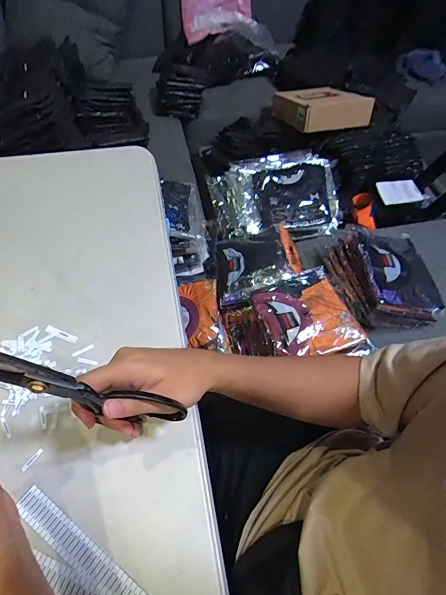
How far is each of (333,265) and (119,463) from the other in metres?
0.710

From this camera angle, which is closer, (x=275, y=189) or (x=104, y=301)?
(x=104, y=301)

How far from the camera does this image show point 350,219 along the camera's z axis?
1.189 metres

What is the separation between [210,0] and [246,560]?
1.768 metres

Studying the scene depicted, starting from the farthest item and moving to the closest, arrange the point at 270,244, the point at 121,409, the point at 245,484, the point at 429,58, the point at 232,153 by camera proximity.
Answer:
1. the point at 429,58
2. the point at 232,153
3. the point at 270,244
4. the point at 245,484
5. the point at 121,409

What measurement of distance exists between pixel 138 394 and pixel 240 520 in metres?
0.285

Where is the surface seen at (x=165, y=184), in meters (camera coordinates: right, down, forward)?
(-0.147, -0.277, 0.878)

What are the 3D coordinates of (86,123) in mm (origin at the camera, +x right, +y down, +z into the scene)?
(-361, -453, 921)

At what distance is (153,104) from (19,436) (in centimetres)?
122.6

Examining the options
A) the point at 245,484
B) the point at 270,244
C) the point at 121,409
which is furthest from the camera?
the point at 270,244

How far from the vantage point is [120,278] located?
475 millimetres

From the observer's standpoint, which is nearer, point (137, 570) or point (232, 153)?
point (137, 570)

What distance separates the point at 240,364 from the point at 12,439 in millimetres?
261

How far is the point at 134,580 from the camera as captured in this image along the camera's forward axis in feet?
0.958

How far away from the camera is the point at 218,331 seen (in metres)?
0.811

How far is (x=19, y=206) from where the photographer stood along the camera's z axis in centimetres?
53.0

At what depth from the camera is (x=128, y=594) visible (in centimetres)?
28.6

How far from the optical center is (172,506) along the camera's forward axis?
0.329m

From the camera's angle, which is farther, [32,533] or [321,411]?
[321,411]

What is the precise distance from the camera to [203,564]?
30.5 cm

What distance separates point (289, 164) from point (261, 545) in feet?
3.025

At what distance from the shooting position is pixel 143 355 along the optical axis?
0.339 metres

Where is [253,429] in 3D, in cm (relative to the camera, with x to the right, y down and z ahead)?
(4.4, 19.6, 50.7)
